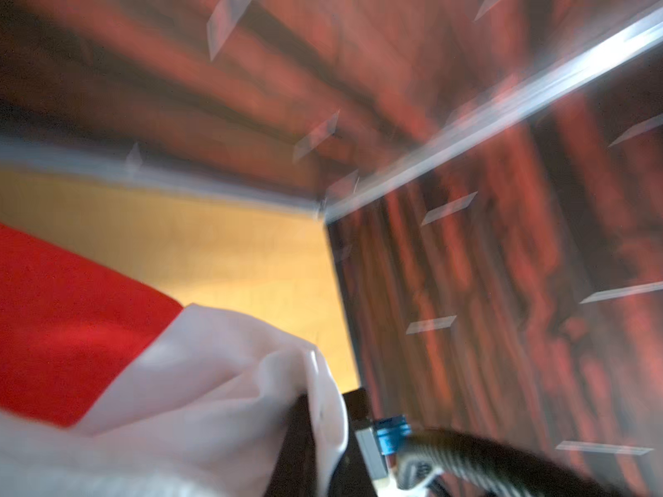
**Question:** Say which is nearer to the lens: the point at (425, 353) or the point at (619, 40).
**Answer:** the point at (619, 40)

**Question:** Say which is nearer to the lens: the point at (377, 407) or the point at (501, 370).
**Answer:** the point at (501, 370)

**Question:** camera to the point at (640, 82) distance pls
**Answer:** 47.1 cm

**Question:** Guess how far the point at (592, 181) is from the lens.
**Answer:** 49.8 cm

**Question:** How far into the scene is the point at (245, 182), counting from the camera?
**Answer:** 61.0 cm

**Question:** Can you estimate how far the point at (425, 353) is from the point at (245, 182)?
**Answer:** 55.2 cm

